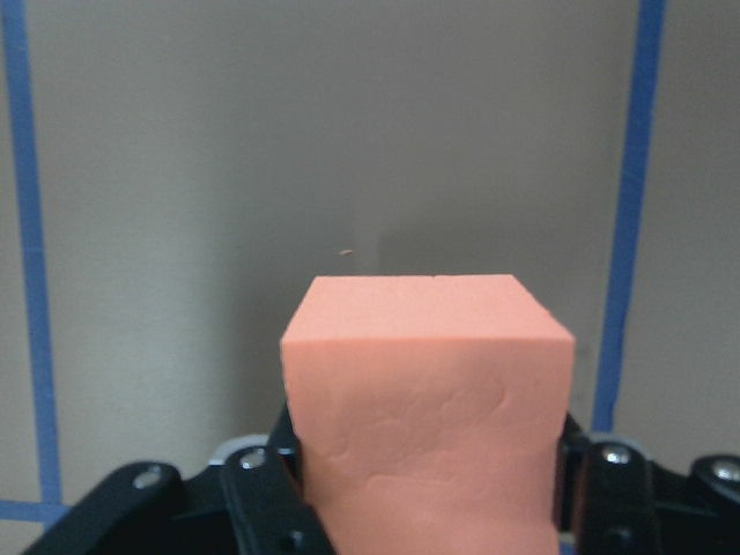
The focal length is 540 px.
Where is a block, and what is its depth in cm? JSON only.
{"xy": [428, 382], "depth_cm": 11.9}
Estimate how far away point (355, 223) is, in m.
0.21
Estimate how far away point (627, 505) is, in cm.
9.0
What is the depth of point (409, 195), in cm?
21.1
